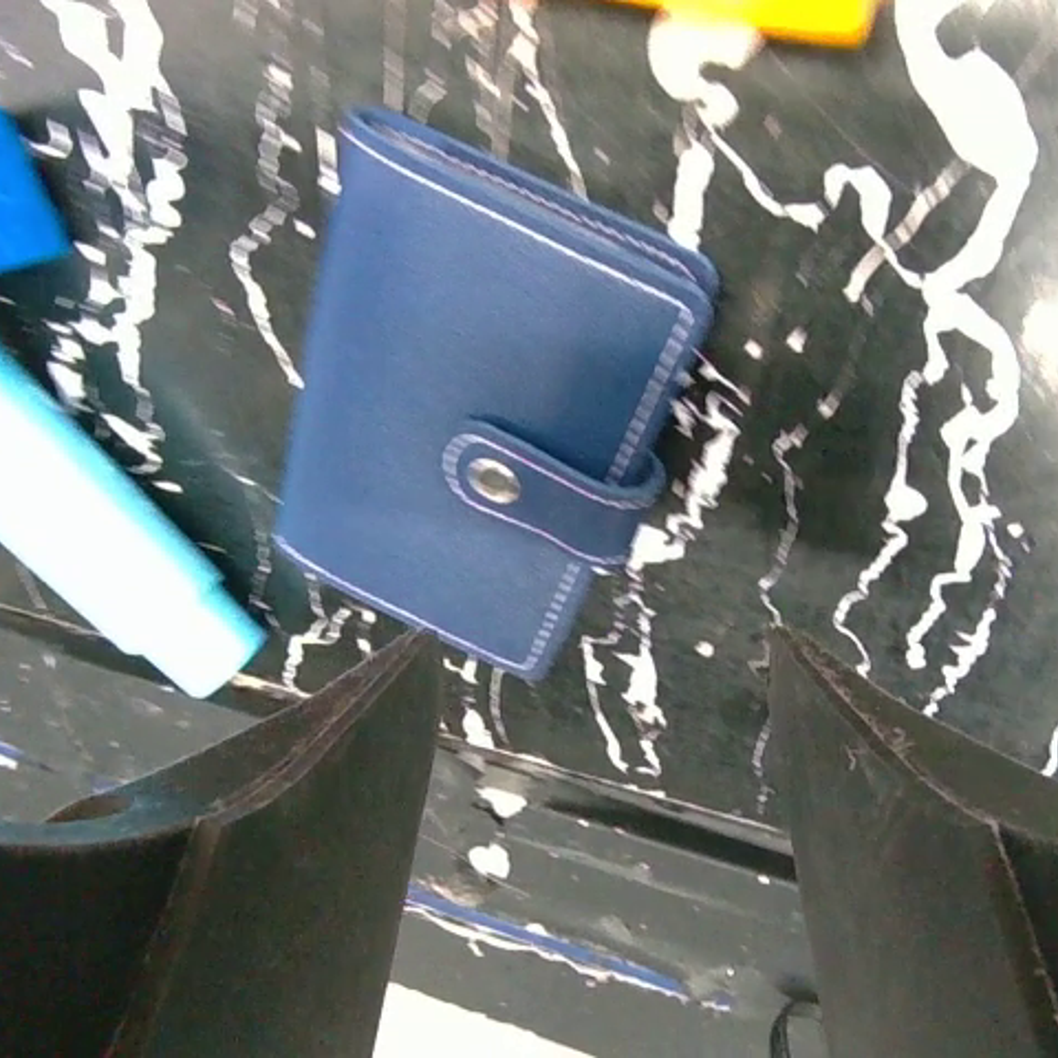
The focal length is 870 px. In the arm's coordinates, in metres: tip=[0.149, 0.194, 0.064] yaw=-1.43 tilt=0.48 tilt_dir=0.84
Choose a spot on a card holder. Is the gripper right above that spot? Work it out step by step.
Card holder: pixel (505, 331)
Going straight down, the gripper lands at: (678, 520)
Gap right in the image ~ -0.030 m
Gap up in the image ~ 0.045 m
Image right, in the arm's axes = (cos(yaw), sin(yaw)) = (cos(-1.43), sin(-1.43)) = (0.140, -0.990)
Image up, in the arm's axes = (-sin(yaw), cos(yaw)) = (0.990, 0.140)
Move = gap right * image right + gap up * image up = -0.030 * (0.140, -0.990) + 0.045 * (0.990, 0.140) = (0.040, 0.036) m
Goal = tip + move = (0.149, 0.194) + (0.040, 0.036) = (0.189, 0.230) m
Distance to move = sqrt(0.040**2 + 0.036**2) = 0.054 m
Lined up (within 0.02 m)? 0.054 >= 0.02, so no
